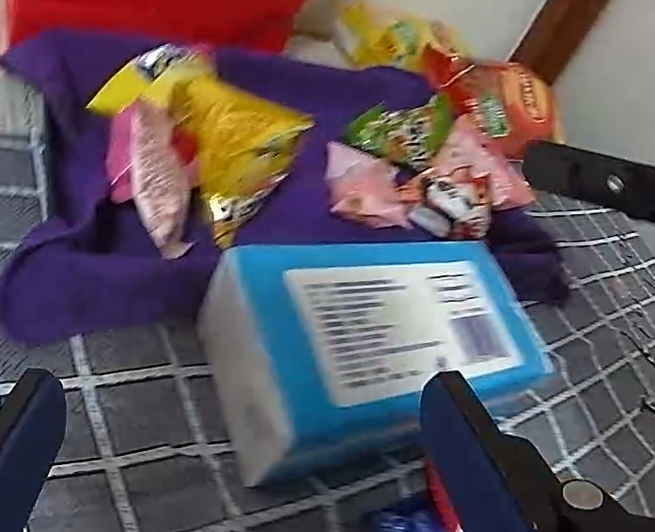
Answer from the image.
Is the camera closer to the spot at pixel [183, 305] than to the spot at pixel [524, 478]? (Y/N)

N.

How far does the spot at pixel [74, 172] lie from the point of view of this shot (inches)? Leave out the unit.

11.0

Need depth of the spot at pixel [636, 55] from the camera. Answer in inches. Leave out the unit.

26.6

